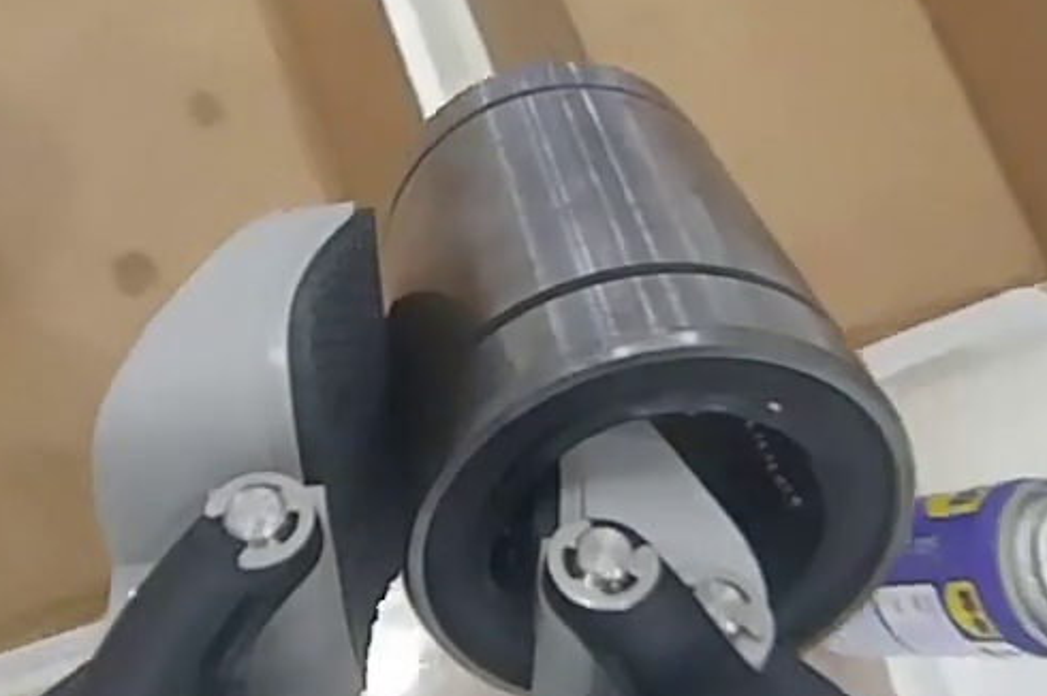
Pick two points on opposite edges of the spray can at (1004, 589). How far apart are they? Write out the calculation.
Real size ≈ 4.2 cm
Edges: (1004, 481), (1004, 656)
Size in the image = 656 - 481 = 175 px
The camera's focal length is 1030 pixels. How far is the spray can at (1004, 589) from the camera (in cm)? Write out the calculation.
Depth = focal length × real size / size in the image = 1030 × 4.2 / 175 = 24.7 cm
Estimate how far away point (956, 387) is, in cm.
30.3
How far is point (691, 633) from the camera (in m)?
0.086
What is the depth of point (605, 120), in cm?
13.9
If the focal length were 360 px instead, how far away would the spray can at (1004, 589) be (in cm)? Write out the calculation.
Depth = focal length × real size / size in the image = 360 × 4.2 / 175 = 8.6 cm
